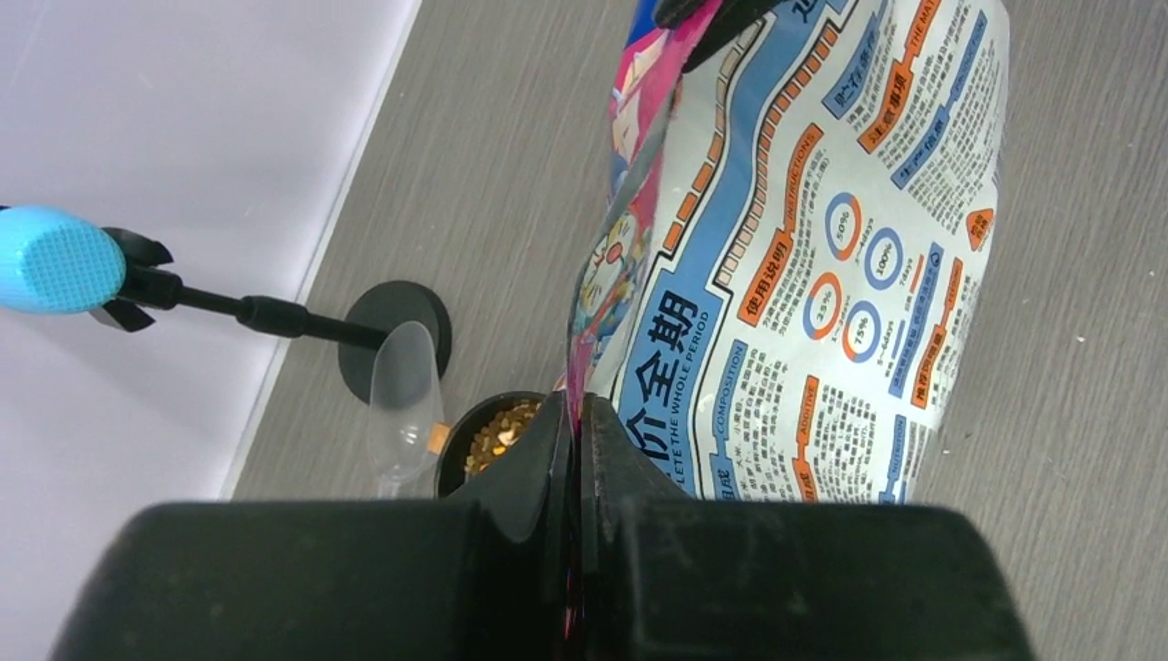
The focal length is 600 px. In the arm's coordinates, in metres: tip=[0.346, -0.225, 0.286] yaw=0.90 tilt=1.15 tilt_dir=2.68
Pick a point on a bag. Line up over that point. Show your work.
Bag: pixel (784, 269)
Spot straight below the gripper: (747, 446)
Offset right in the picture ≈ 0.049 m
Offset up in the picture ≈ 0.048 m
Picture right, in the arm's axes = (cos(yaw), sin(yaw)) = (cos(0.90), sin(0.90)) = (0.622, 0.783)
Picture up, in the arm's axes = (-sin(yaw), cos(yaw)) = (-0.783, 0.622)
Move = offset right · picture right + offset up · picture up = 0.049 · (0.622, 0.783) + 0.048 · (-0.783, 0.622) = (-0.007, 0.068) m
New position = tip + move = (0.346, -0.225) + (-0.007, 0.068) = (0.339, -0.157) m
Distance to move = √((-0.007)² + 0.068²) = 0.068 m
Lined up before the move (within 0.02 m)? 0.068 ≥ 0.02, so no
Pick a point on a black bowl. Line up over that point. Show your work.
Black bowl: pixel (452, 462)
Spot straight below the gripper: (747, 446)
Offset right in the picture ≈ -0.198 m
Offset up in the picture ≈ -0.009 m
Picture right, in the arm's axes = (cos(yaw), sin(yaw)) = (cos(0.90), sin(0.90)) = (0.622, 0.783)
Picture up, in the arm's axes = (-sin(yaw), cos(yaw)) = (-0.783, 0.622)
Move = offset right · picture right + offset up · picture up = -0.198 · (0.622, 0.783) + (-0.009) · (-0.783, 0.622) = (-0.116, -0.161) m
New position = tip + move = (0.346, -0.225) + (-0.116, -0.161) = (0.230, -0.386) m
Distance to move = √((-0.116)² + (-0.161)²) = 0.198 m
Lined up before the move (within 0.02 m)? 0.198 ≥ 0.02, so no
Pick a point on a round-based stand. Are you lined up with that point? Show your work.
Round-based stand: pixel (400, 302)
Spot straight below the gripper: (747, 446)
Offset right in the picture ≈ -0.275 m
Offset up in the picture ≈ 0.123 m
Picture right, in the arm's axes = (cos(yaw), sin(yaw)) = (cos(0.90), sin(0.90)) = (0.622, 0.783)
Picture up, in the arm's axes = (-sin(yaw), cos(yaw)) = (-0.783, 0.622)
Move = offset right · picture right + offset up · picture up = -0.275 · (0.622, 0.783) + 0.123 · (-0.783, 0.622) = (-0.267, -0.139) m
New position = tip + move = (0.346, -0.225) + (-0.267, -0.139) = (0.079, -0.364) m
Distance to move = √((-0.267)² + (-0.139)²) = 0.301 m
Lined up (within 0.02 m)? 0.301 ≥ 0.02, so no
